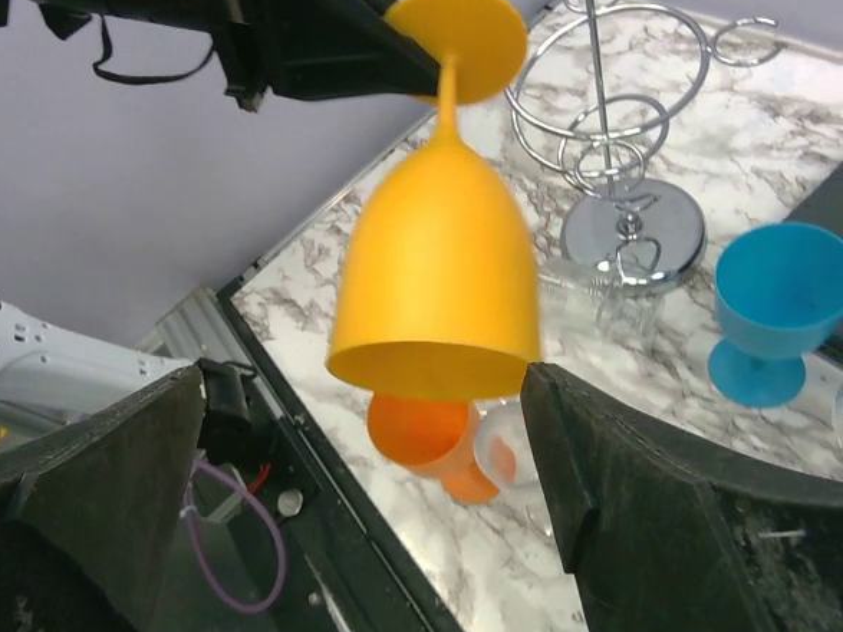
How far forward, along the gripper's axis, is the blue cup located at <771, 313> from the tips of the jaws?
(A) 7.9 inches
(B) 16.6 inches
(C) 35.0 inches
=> (A)
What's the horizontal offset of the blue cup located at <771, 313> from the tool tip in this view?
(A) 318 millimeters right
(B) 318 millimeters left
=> (A)
